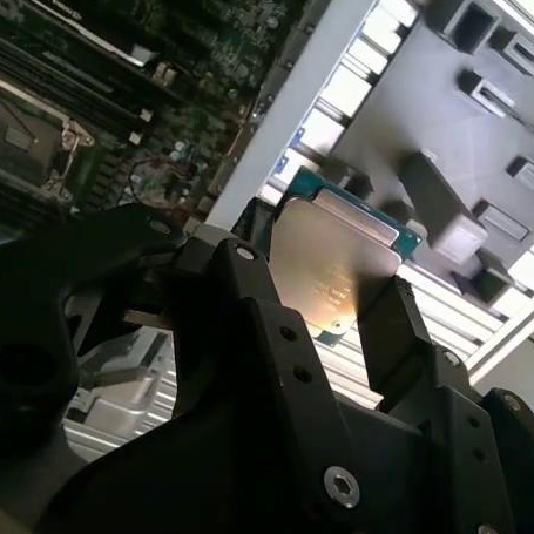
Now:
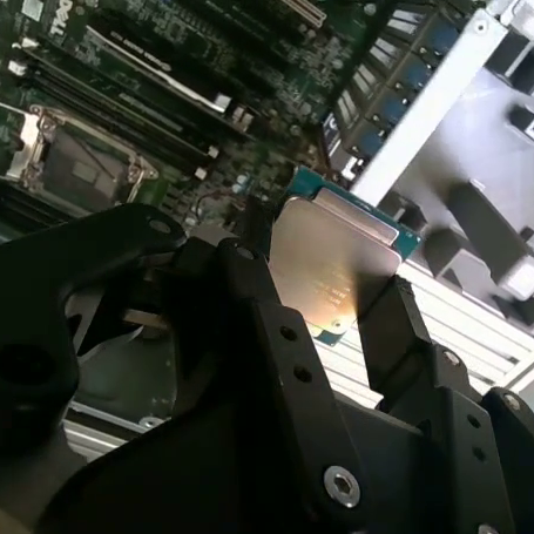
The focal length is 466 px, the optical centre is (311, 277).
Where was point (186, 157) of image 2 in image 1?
[120, 122]
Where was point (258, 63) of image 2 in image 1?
[190, 22]
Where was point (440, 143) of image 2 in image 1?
[386, 109]
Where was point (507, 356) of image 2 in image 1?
[471, 337]
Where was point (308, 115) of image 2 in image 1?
[245, 78]
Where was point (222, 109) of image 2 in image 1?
[140, 63]
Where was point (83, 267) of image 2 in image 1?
on the gripper
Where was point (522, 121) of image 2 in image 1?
[469, 85]
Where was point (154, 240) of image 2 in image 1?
on the gripper
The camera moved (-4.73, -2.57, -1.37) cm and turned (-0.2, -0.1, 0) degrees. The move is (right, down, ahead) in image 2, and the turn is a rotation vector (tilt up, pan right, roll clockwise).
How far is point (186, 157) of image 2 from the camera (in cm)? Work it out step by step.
Match in image 1: (120, 122)
Lens distortion: small
With the camera's turn undone = (120, 122) rotated by (0.2, 0.1, 0) degrees = (121, 120)
Disparity in x = 121 - 186 = -65 px
Pixels from centre = 121 - 311 = -190 px
Depth = (focal length * move right - pixels from centre * move ahead) / disparity = (466 * (-4.73) - (-190) * (-1.37)) / (-65) = (-2204.18 - 260.3) / (-65) = -2464.48 / (-65) = 37.9 cm
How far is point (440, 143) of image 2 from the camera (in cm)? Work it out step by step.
Match in image 1: (386, 109)
Lens distortion: small
With the camera's turn undone = (386, 109) rotated by (0.2, 0.1, 0) degrees = (387, 107)
Disparity in x = 387 - 440 = -53 px
Pixels from centre = 387 - 311 = 76 px
Depth = (focal length * move right - pixels from centre * move ahead) / disparity = (466 * (-4.73) - 76 * (-1.37)) / (-53) = (-2204.18 - (-104.12)) / (-53) = -2100.06 / (-53) = 39.6 cm
